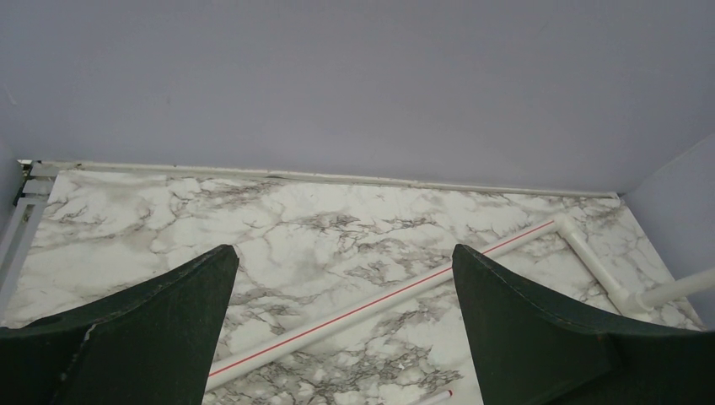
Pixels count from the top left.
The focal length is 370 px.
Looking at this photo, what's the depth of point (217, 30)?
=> roughly 40.5 centimetres
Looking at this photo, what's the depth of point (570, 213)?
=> roughly 77.1 centimetres
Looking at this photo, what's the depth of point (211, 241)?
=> roughly 51.5 centimetres
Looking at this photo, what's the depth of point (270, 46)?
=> roughly 42.9 centimetres
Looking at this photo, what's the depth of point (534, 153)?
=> roughly 68.4 centimetres
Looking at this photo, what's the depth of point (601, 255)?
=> roughly 72.4 centimetres
